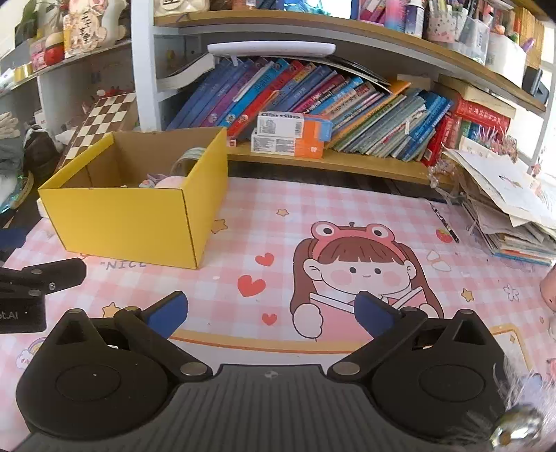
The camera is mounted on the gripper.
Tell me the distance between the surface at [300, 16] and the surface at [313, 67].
Approximately 12.9cm

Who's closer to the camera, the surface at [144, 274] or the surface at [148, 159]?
The surface at [144, 274]

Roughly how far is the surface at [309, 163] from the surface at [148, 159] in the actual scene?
Approximately 31.7cm

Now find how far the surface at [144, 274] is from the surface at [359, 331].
Approximately 27.4cm

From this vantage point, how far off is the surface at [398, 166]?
Approximately 52.5cm

